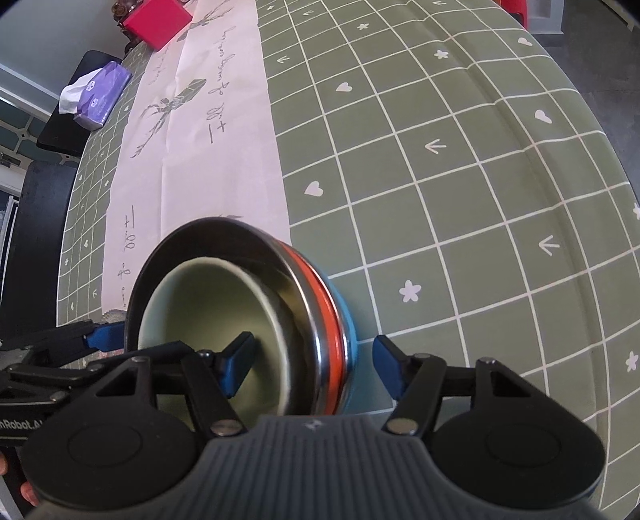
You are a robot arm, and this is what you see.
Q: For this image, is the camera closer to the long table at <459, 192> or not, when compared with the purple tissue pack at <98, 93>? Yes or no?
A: yes
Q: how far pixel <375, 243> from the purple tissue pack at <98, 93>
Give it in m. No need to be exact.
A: 0.70 m
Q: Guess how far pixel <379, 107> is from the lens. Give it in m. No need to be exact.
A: 0.22 m
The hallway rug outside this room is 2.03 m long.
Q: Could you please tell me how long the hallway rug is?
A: The hallway rug is 2.03 m long.
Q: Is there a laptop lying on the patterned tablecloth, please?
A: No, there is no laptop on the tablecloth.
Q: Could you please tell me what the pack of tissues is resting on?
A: The tablecloth-covered table
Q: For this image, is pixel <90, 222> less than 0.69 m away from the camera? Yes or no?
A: yes
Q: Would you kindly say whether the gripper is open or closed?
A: It is open.
